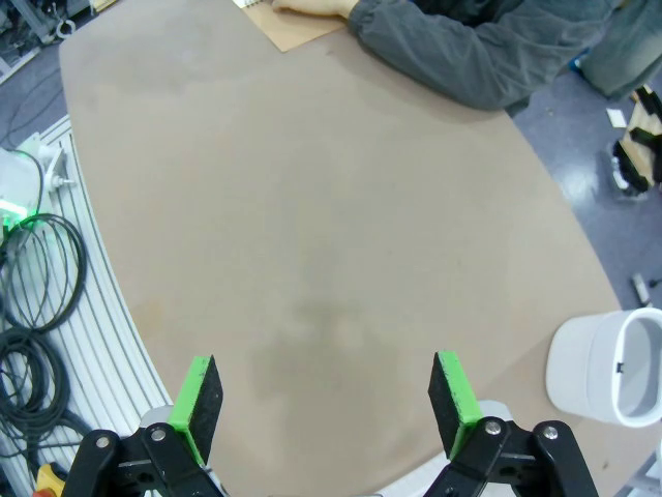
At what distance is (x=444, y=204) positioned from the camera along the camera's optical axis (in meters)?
0.463

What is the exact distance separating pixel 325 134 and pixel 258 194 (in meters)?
0.119

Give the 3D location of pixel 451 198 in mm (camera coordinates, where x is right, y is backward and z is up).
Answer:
(155, -465, 76)

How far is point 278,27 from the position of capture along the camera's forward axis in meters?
0.513

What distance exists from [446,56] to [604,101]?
6.215 ft

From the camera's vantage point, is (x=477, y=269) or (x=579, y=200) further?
(x=579, y=200)

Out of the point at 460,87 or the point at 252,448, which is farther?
the point at 460,87

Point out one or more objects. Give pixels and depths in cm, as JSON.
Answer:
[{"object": "floor", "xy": [39, 95], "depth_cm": 146.6}]

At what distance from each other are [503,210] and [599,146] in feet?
5.306

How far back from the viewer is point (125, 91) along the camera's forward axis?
0.486 metres

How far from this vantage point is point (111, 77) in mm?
492

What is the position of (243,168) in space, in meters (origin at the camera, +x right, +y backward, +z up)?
(-0.113, -0.463, 0.114)

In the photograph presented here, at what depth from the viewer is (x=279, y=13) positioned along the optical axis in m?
0.520

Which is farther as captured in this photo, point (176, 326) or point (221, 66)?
point (221, 66)

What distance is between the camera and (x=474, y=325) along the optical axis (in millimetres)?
433

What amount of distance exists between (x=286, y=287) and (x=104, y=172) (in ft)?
1.024

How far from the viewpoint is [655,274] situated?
1.385 metres

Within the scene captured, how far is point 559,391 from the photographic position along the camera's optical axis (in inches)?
15.26
